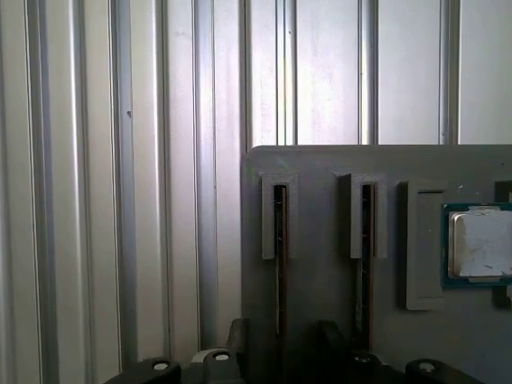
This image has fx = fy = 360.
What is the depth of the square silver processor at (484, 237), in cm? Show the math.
Actual span ≈ 3.3 cm
Endpoints: (484, 207), (484, 280)
Span in the image = 280 - 207 = 73 px
Distance = focal length * actual span / span in the image = 360 * 3.3 / 73 = 16.3 cm
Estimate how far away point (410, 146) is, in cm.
16.6
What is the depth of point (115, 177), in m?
0.17
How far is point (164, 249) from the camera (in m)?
0.17
